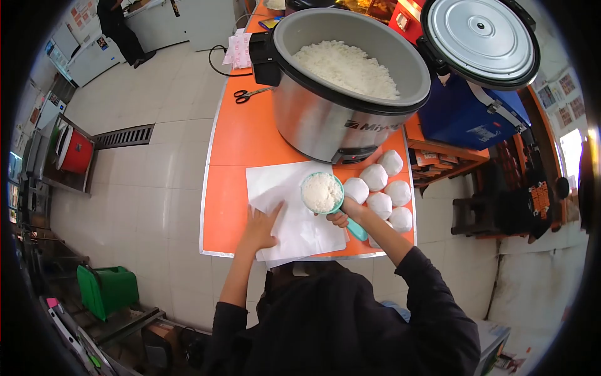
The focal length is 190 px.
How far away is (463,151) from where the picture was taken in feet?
2.155

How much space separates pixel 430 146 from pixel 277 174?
636mm

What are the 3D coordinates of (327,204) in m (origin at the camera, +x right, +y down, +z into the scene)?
(0.053, 0.039, 0.409)

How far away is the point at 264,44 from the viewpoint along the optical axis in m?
0.295

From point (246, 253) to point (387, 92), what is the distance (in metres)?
0.550

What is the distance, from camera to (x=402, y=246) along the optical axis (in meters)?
0.347

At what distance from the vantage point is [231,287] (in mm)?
343

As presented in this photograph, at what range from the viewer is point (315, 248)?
507 millimetres

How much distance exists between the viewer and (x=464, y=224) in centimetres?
138.9

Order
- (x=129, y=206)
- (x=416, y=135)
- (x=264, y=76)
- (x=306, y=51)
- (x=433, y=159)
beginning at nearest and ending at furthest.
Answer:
(x=264, y=76)
(x=306, y=51)
(x=416, y=135)
(x=433, y=159)
(x=129, y=206)

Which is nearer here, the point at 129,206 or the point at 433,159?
the point at 433,159

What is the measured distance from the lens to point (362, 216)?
421 mm

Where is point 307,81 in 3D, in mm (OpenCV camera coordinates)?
(7, -169, 280)

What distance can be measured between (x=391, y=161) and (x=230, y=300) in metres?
0.574

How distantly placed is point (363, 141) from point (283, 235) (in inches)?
13.07

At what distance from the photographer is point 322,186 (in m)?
0.414

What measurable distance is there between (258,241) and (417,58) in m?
0.592

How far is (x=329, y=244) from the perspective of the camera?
0.513 metres

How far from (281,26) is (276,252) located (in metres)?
0.551

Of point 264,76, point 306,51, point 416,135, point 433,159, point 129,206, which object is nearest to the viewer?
point 264,76

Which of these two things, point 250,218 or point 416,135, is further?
point 416,135

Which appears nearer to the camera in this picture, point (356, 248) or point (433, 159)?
point (356, 248)

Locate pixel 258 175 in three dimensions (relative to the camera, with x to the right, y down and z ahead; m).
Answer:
(-0.128, -0.029, 0.547)
